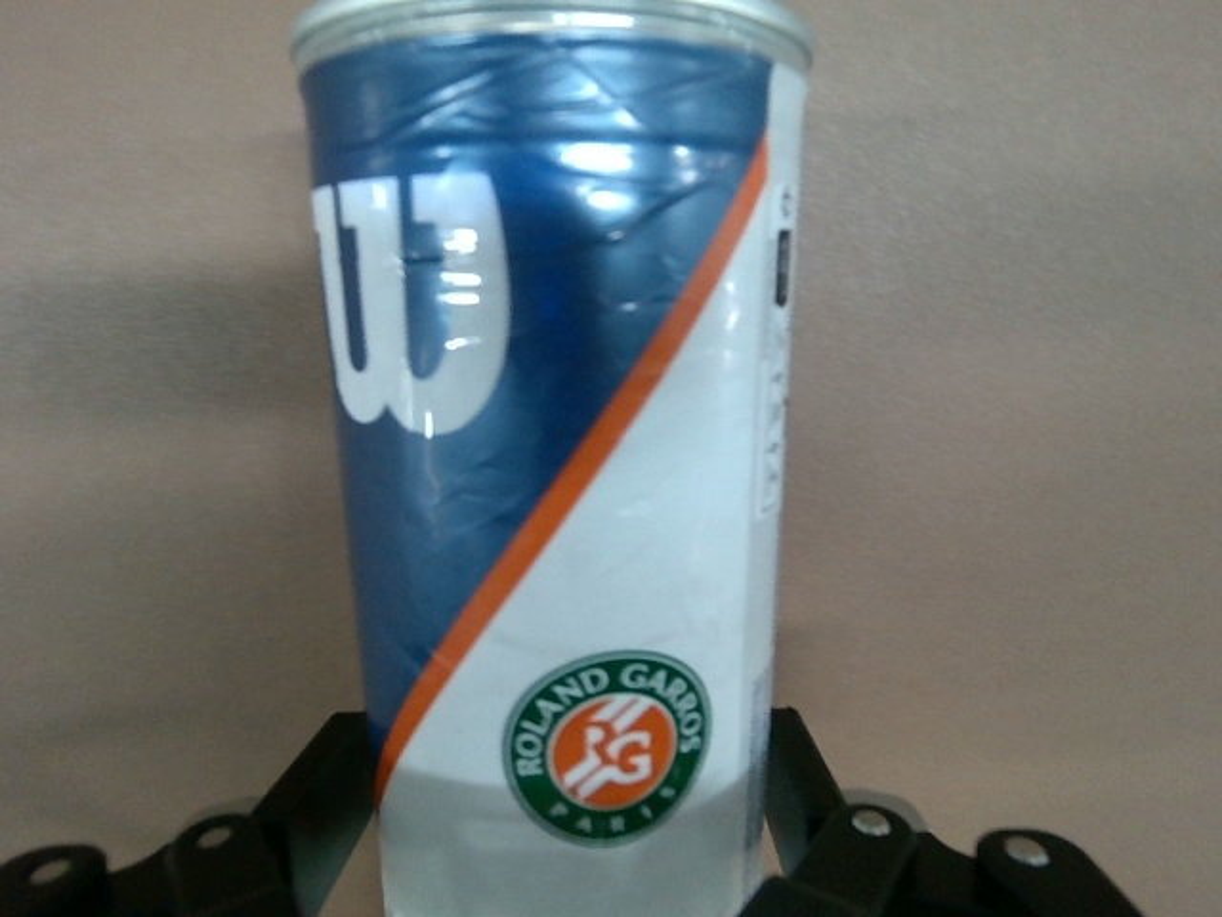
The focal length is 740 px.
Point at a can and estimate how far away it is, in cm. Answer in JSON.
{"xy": [558, 182], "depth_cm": 8.7}
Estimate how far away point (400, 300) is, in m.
0.09
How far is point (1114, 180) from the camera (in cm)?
15.3
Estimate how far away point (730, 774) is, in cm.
11.8
